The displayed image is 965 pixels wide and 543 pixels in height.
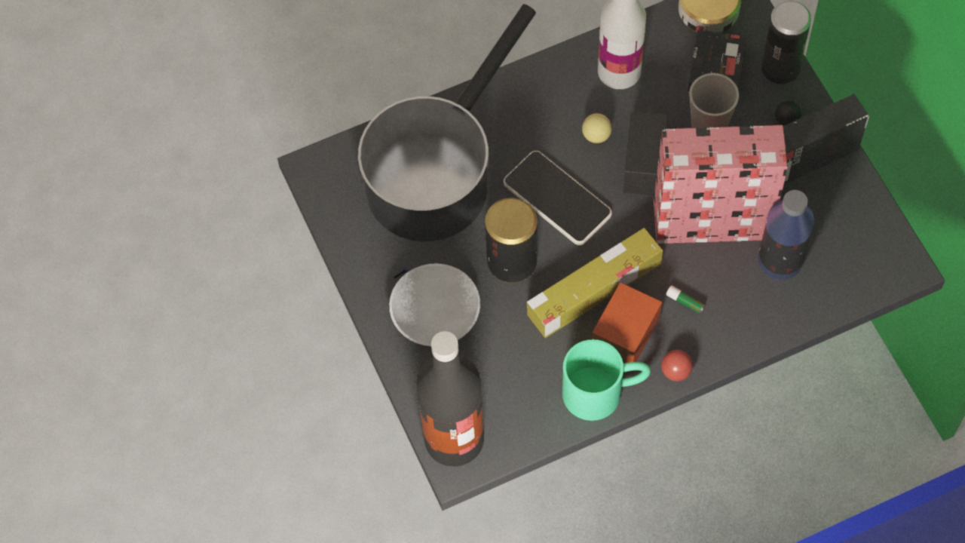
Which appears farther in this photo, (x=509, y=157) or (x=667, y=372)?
(x=509, y=157)

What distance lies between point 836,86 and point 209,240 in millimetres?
1121

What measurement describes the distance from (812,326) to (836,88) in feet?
2.124

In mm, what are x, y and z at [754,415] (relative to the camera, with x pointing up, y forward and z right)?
(-239, 3319, 452)

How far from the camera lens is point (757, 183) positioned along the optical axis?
2.496 metres

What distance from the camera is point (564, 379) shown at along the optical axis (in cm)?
248.7

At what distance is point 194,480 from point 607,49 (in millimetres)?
1103

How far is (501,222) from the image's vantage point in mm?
2524

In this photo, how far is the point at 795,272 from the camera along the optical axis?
2609 mm

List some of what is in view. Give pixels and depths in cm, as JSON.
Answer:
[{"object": "ball", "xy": [677, 365], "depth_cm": 252.5}]

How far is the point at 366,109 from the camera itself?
3.591m

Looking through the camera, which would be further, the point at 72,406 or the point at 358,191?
the point at 72,406

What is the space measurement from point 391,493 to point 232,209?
0.604m

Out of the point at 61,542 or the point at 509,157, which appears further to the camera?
the point at 61,542

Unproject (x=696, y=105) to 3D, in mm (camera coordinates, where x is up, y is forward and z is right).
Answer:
(223, 2690, 289)

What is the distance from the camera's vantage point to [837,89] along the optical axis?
3.107m

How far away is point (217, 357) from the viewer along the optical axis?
3.387 metres

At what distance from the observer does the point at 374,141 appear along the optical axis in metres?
2.662
